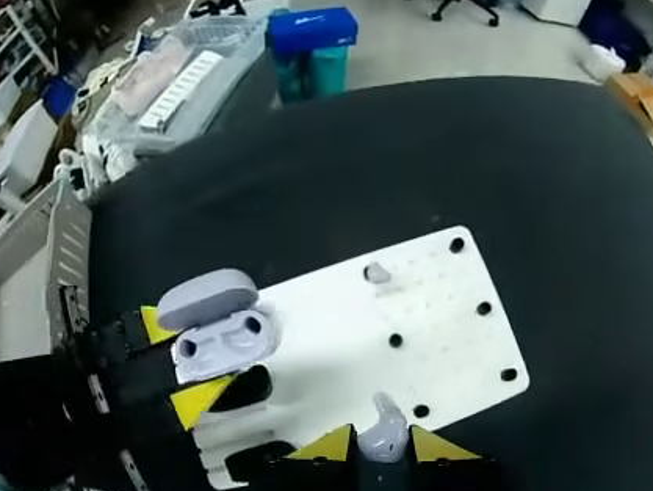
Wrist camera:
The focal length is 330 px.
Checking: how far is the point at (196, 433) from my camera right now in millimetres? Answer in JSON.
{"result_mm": 246}
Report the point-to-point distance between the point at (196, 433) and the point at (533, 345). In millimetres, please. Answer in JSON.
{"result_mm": 315}
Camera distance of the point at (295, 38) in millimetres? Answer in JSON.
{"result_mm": 1056}
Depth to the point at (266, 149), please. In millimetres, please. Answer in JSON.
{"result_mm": 365}
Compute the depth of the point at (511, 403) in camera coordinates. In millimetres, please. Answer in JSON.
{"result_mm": 224}
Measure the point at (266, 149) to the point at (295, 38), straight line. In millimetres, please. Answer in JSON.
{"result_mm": 961}
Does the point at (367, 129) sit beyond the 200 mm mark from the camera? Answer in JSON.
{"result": true}
